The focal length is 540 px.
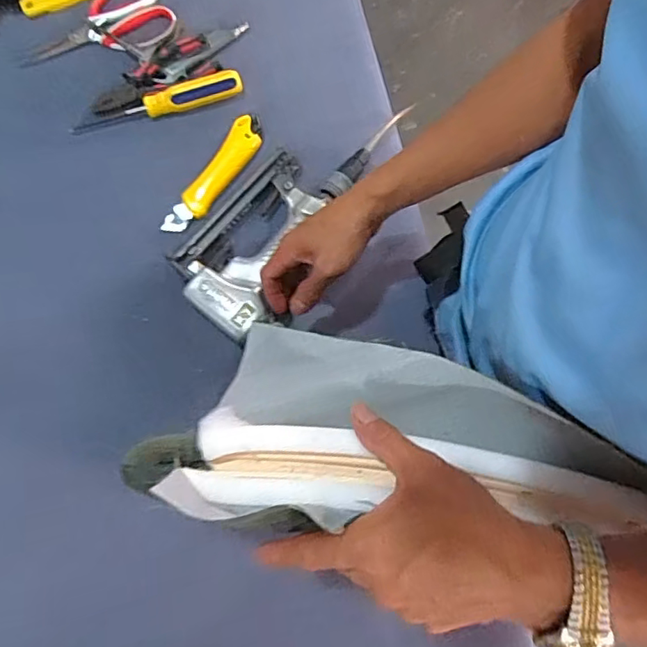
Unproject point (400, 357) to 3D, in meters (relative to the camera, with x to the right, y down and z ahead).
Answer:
(0.054, 0.021, 0.383)

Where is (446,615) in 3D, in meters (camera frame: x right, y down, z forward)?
(0.067, 0.155, 0.321)

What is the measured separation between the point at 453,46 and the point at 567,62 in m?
1.270

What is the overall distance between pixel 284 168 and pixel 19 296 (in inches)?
12.34

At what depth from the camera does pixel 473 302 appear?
0.430 meters

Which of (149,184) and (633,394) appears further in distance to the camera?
(149,184)

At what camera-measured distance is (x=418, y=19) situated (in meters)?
1.457

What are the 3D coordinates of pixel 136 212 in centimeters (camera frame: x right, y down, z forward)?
(-20.9, -12.7, 59.0)

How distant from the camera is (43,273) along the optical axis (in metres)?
0.582

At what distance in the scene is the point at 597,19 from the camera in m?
0.339

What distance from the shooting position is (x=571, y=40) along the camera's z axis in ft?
1.151

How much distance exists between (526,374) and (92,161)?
51.8 centimetres

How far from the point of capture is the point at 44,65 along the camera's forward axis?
621 millimetres

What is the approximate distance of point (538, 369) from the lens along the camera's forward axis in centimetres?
34.9

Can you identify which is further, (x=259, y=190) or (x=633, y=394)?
(x=259, y=190)

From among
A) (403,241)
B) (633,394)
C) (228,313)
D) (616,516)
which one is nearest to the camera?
(633,394)

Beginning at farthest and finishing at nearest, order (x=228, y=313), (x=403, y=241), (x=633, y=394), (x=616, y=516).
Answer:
(x=403, y=241) → (x=228, y=313) → (x=616, y=516) → (x=633, y=394)

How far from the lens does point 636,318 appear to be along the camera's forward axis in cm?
26.9

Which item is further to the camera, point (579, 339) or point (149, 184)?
point (149, 184)

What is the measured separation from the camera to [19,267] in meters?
0.587

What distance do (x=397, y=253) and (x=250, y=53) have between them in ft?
1.025

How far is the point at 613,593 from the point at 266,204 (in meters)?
0.450

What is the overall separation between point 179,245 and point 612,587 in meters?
0.468
